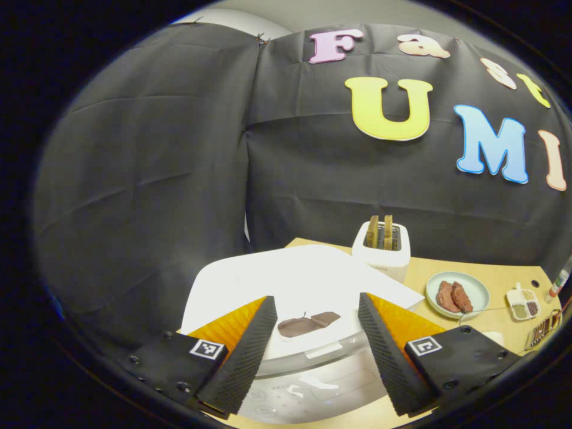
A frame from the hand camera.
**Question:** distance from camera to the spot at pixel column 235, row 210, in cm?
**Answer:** 70.7 cm

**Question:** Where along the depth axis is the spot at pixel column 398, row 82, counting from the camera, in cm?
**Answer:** 39.1 cm

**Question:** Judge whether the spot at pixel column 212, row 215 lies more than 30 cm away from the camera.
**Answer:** Yes

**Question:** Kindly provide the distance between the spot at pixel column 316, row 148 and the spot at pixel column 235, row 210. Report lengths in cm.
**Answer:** 39.2 cm

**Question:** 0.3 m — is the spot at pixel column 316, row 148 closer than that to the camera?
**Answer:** No

